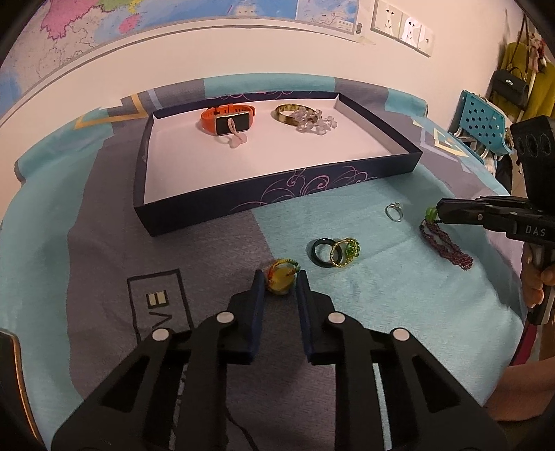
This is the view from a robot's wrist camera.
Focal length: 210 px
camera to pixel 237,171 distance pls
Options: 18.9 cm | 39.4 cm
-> 18.9 cm
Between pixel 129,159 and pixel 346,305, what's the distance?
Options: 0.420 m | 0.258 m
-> 0.258 m
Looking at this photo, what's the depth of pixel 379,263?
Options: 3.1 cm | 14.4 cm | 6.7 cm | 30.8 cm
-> 14.4 cm
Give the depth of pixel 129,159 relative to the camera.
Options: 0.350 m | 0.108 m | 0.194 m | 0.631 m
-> 0.194 m
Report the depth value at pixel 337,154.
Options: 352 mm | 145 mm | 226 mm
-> 226 mm
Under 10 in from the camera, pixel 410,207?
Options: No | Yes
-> Yes
